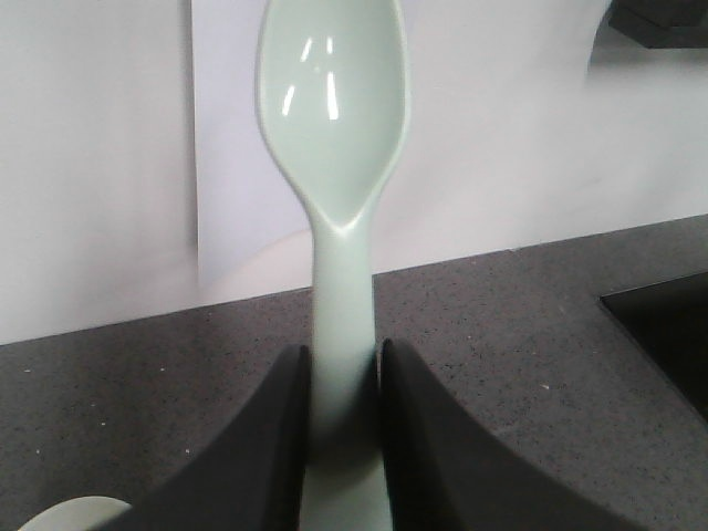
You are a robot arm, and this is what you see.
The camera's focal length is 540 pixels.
Distance from camera to the spot at column 555, row 236: does it exceed 0.4 meters? Yes
Determine whether the spot at column 195, row 512 is located at a distance greater than 0.03 meters from the camera. Yes
what is distance between the spot at column 195, row 512 and the spot at column 135, row 97
Answer in m. A rough figure will do. 0.40 meters
The spot at column 53, row 79 — depth? Answer in m. A rough figure will do. 0.38 meters
How far apart are the spot at column 613, row 424 and the spot at column 295, row 204 in real space, point to point? Answer in m. A rough figure will do. 0.39 meters
